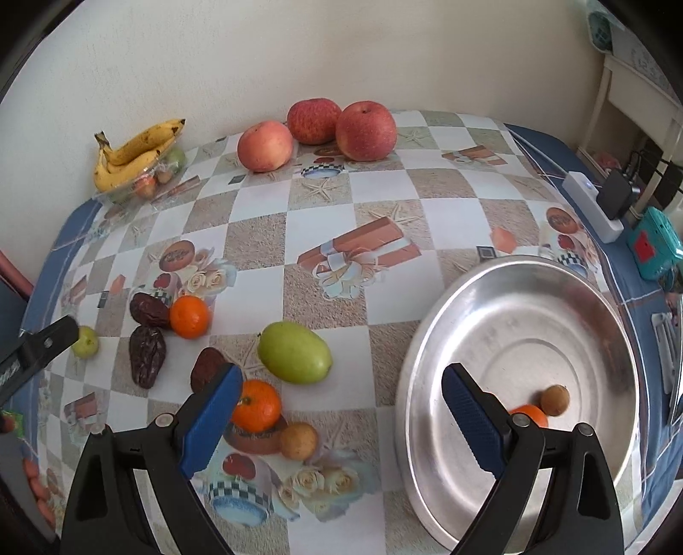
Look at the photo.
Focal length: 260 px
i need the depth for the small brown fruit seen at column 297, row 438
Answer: Around 13.5 cm
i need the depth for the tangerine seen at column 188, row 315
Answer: Around 17.6 cm
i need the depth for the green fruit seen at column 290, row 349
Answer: Around 15.0 cm
